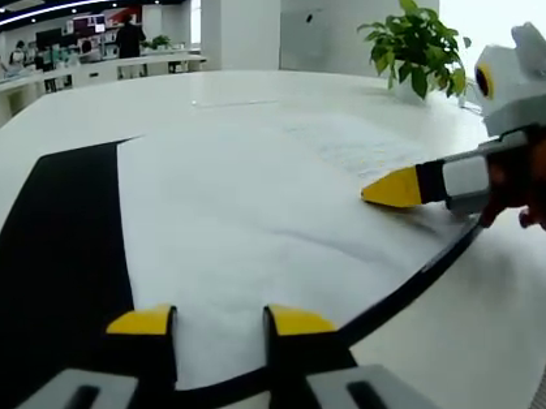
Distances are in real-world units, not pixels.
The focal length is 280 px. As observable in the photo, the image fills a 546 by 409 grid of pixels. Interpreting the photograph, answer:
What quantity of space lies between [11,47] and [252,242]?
769.2cm

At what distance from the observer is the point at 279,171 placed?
0.241m

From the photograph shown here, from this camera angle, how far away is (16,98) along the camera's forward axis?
1665mm

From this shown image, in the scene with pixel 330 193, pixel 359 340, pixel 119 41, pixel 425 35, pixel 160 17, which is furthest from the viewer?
pixel 160 17

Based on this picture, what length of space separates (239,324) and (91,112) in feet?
1.655

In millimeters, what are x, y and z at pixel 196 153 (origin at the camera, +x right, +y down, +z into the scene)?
(-78, -53, 269)

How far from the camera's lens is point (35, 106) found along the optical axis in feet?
1.704

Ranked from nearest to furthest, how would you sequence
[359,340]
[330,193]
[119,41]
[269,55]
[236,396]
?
[236,396]
[359,340]
[330,193]
[269,55]
[119,41]

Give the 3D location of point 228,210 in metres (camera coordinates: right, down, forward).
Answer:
(-0.031, 0.004, 0.189)

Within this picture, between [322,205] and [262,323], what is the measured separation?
0.346 feet

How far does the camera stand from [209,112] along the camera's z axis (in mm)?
425

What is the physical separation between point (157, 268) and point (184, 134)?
21.7 centimetres

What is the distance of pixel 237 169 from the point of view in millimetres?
240

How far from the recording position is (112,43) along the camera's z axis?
3.413m

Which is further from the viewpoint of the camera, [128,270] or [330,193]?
[330,193]

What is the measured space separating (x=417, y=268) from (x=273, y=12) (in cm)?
311.9

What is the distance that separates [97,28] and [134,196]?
16.934 feet

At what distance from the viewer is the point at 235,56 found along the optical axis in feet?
8.256

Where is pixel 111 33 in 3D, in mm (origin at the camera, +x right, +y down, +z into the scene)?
(-2637, -2938, 3387)

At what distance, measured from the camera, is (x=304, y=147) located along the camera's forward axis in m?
0.289

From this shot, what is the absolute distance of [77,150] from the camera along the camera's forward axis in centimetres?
26.8

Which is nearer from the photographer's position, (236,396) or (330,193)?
(236,396)
